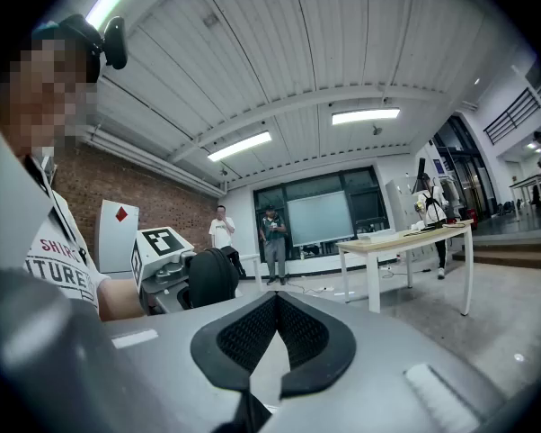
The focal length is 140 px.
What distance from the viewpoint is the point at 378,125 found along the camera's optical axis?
2.154 m

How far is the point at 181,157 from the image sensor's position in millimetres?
2639

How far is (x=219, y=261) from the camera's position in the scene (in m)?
0.132

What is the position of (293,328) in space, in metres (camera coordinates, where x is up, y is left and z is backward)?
(-0.079, -0.015, -0.078)

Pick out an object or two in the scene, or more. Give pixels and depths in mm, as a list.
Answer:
- case (213, 276): 125 mm

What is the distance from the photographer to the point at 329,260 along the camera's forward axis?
3.128 meters

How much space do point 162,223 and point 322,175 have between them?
441.6 centimetres

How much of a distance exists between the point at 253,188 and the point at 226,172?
104.2cm

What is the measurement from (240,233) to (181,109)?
11.233 feet

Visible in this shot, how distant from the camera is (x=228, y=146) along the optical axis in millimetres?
2408

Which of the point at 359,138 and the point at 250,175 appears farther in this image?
the point at 250,175

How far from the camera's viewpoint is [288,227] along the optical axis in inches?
149.93

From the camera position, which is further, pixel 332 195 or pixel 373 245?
pixel 332 195

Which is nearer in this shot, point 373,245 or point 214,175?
point 373,245

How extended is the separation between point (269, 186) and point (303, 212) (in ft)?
4.711

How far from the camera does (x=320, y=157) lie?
11.456 feet

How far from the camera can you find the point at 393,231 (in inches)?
25.63

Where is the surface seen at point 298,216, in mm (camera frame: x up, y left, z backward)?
(1, -797, -3772)
